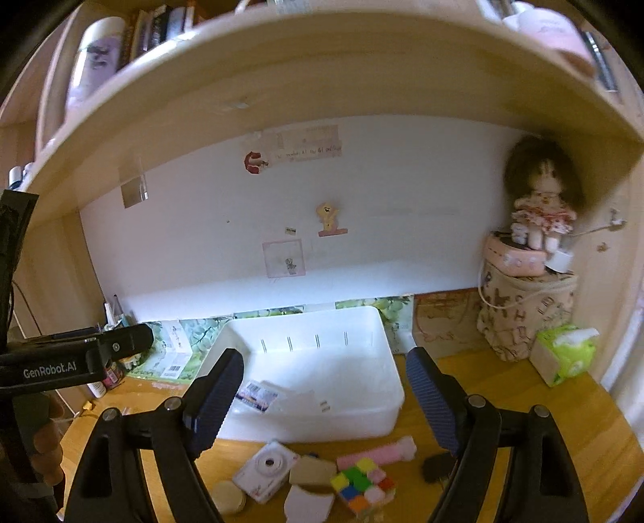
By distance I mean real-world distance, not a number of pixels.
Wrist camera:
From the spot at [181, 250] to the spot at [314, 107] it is 367 millimeters.
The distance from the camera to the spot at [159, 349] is 546 millimeters.
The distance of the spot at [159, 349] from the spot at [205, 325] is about 205 millimeters.
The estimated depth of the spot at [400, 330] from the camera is 500 millimeters.
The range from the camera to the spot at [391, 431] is 301 millimeters.
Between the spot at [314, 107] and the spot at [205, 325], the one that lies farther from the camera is the spot at [205, 325].
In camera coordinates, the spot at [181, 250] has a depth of 438 millimeters.
